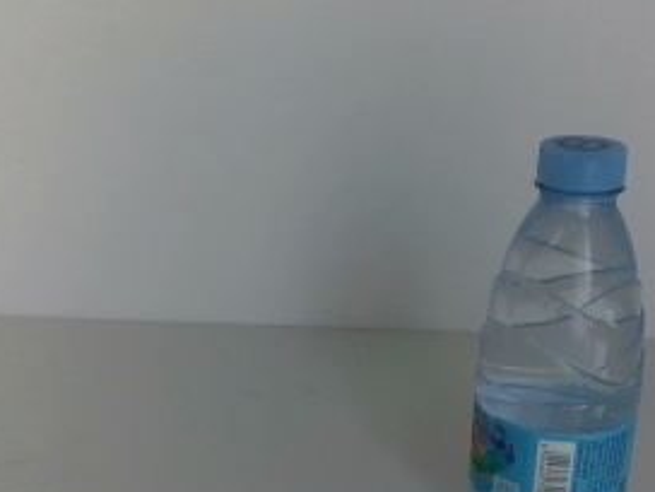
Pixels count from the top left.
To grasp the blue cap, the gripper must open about 3.1 cm.
